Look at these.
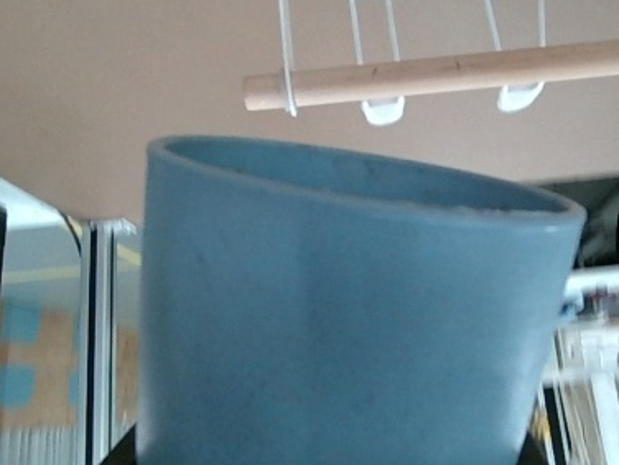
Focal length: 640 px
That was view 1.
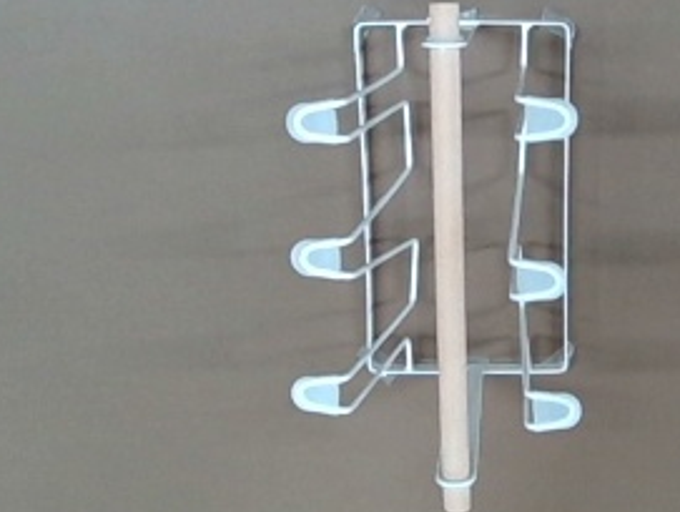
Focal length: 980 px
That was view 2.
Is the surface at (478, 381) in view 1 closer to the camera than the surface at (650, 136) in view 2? Yes
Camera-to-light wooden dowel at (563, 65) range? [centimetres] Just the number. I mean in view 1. 24
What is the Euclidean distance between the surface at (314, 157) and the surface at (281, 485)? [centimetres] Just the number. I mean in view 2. 23
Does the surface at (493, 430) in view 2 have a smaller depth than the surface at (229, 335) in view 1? No
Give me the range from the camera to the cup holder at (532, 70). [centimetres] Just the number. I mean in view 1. 24
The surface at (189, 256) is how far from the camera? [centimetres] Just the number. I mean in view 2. 67
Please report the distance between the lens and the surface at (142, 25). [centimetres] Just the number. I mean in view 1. 50
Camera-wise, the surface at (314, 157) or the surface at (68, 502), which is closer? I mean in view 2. surface at (314, 157)
